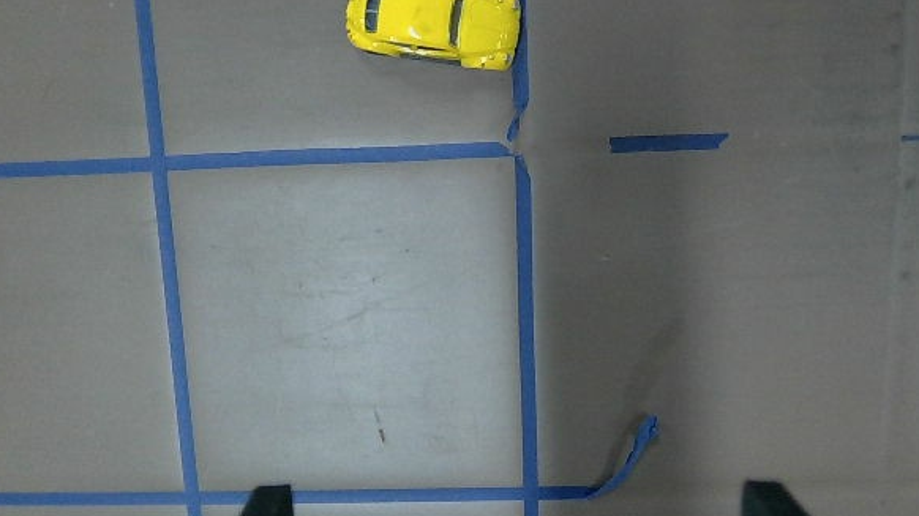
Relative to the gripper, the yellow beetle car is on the left.
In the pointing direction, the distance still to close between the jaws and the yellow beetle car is 0.294 m.
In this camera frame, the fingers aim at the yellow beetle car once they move up.
